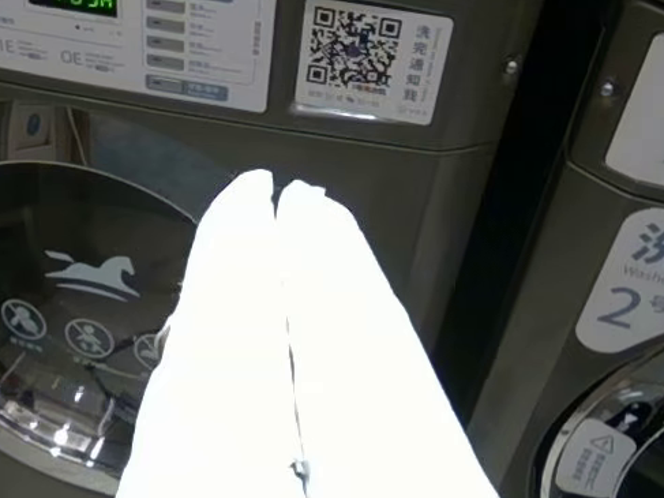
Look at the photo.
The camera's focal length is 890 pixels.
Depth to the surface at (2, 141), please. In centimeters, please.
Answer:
73.7
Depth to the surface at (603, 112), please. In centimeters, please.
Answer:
65.5
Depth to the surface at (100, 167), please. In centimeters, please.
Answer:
74.4
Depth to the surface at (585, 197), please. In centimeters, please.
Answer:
69.2
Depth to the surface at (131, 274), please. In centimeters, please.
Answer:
83.0
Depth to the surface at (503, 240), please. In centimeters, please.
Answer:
81.4
